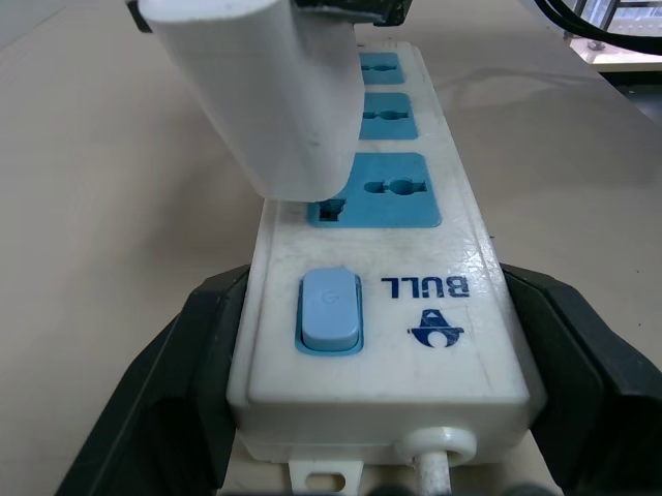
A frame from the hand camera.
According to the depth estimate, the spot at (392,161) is 12 centimetres from the camera.
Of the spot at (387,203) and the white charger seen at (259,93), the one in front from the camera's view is the white charger seen at (259,93).
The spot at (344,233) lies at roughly 9 centimetres from the camera.
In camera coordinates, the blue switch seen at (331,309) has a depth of 8 centimetres.
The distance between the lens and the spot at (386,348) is 7 centimetres.
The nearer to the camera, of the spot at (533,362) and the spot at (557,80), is the spot at (533,362).
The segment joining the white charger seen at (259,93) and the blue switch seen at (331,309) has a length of 4 centimetres.
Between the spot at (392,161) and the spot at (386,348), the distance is 6 centimetres.
